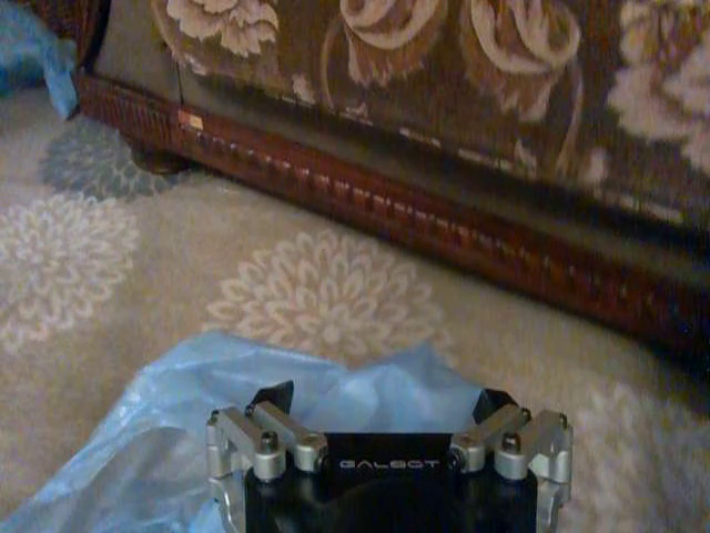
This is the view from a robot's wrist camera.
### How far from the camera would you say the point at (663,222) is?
0.444 meters

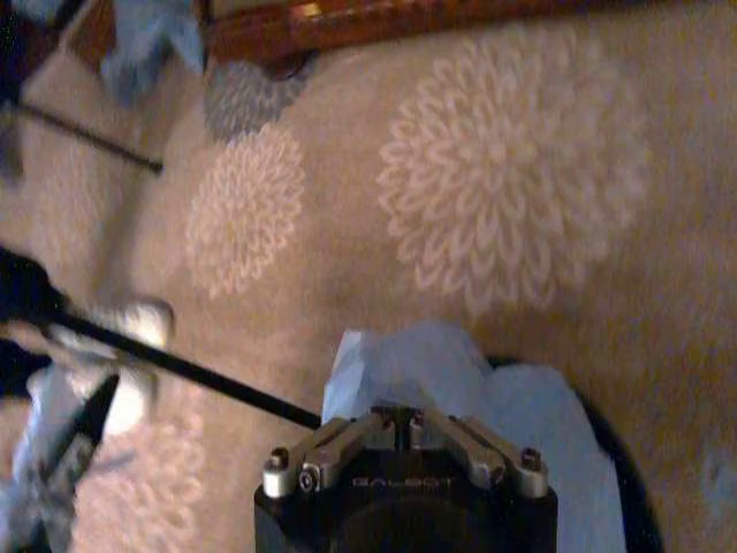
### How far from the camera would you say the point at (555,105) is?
0.641 meters

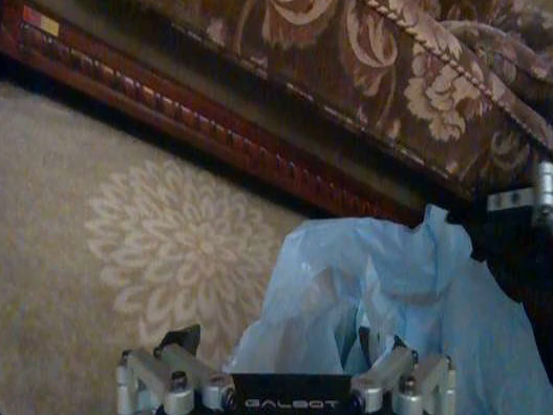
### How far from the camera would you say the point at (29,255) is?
0.476 meters

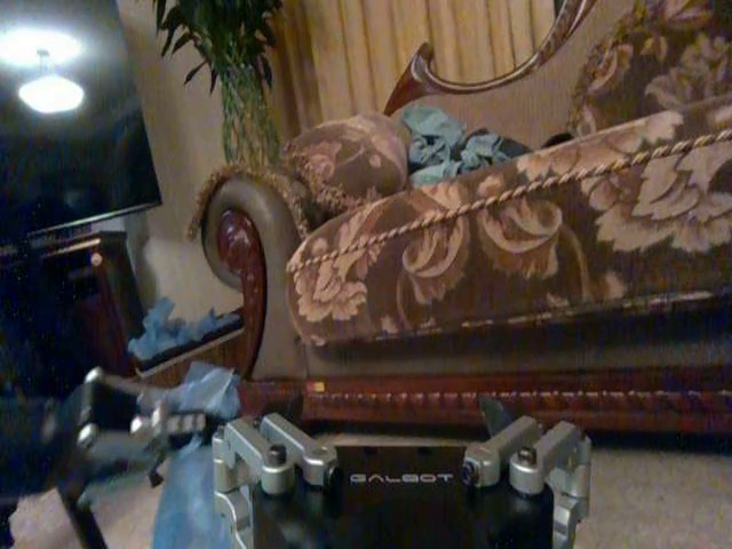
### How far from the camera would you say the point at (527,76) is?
1.435 meters

